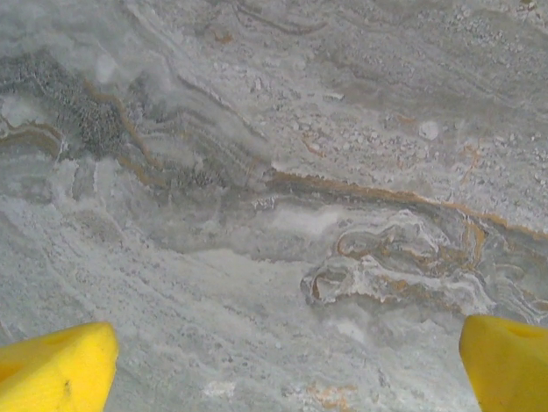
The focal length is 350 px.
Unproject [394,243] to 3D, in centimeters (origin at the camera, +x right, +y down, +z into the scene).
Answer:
(6.5, 2.0, 18.3)

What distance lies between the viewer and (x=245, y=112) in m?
0.185

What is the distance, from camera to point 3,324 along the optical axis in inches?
7.54

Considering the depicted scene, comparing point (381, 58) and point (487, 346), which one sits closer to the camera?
point (487, 346)

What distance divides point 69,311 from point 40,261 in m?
0.032

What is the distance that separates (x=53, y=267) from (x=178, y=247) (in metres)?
0.071

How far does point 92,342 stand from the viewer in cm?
8.4

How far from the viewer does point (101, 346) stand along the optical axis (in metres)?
0.088

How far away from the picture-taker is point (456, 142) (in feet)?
0.595

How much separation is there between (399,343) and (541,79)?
0.526ft

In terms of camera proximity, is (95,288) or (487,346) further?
(95,288)

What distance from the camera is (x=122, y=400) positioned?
19.0 centimetres

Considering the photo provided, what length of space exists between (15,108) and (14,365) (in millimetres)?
170

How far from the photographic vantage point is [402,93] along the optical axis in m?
0.182

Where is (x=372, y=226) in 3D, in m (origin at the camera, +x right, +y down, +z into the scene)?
(0.053, 0.011, 0.184)

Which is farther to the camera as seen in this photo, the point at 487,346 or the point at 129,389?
the point at 129,389

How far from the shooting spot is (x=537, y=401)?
0.216 ft

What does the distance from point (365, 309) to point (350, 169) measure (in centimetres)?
7.6

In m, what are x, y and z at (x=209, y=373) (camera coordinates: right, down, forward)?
(-0.035, 0.092, 0.188)

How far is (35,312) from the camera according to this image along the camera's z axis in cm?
19.1
